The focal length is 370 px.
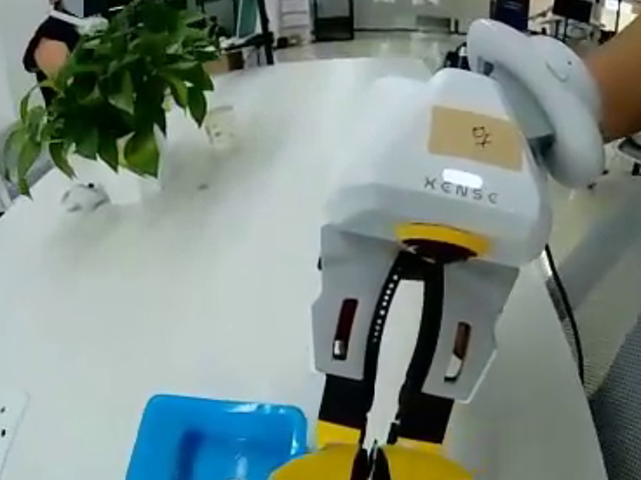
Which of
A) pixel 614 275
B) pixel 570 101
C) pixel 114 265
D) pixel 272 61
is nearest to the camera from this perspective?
pixel 570 101

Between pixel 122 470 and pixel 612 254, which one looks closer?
pixel 122 470

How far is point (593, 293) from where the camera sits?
0.30 meters

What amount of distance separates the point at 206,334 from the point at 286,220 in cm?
19.9

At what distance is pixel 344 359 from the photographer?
15.5 centimetres

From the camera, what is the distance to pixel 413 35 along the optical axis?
17.316 feet

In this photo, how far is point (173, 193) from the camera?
602mm

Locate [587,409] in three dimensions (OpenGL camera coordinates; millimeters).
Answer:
(221, -139, -223)

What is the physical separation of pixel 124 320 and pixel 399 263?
13.93 inches

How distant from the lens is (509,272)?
0.14 m

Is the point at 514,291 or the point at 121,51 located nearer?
the point at 514,291

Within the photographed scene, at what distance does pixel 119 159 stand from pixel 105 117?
7.0 centimetres

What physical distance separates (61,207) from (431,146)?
830 mm

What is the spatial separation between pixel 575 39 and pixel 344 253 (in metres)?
5.45

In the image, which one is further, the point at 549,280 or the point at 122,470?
the point at 549,280

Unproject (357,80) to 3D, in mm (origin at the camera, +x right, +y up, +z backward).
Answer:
(110, 528, -1131)

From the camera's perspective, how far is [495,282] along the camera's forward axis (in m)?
0.14

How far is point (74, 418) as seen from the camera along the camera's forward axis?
27.4cm

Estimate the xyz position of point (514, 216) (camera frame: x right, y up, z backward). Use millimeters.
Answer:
(49, 7, -85)

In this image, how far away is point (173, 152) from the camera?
0.78 m

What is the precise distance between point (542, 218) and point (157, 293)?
414 millimetres

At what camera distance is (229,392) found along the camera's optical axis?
29.3 centimetres

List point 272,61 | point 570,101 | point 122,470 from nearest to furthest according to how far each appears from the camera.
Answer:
point 570,101
point 122,470
point 272,61
